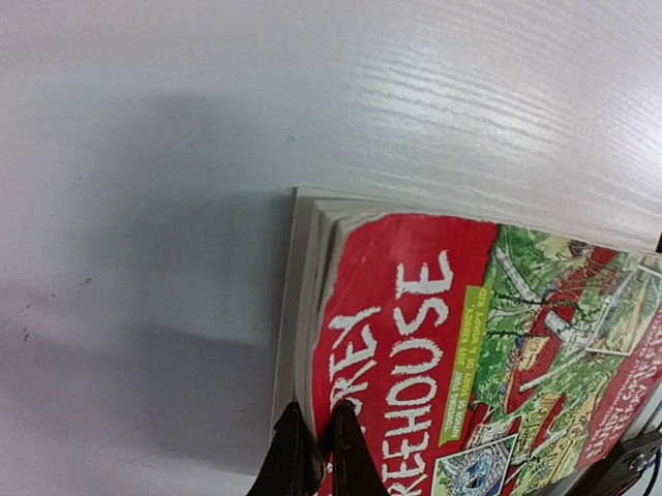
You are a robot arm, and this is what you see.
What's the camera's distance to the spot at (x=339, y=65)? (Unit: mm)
Around 87mm.
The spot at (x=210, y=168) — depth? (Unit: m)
0.094m or so.
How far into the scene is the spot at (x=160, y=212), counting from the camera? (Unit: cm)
I'd say 9.7cm.
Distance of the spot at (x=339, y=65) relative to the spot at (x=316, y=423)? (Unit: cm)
About 9.3cm.
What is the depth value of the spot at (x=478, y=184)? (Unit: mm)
Estimated at 99mm.
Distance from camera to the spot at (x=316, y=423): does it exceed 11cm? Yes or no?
No.
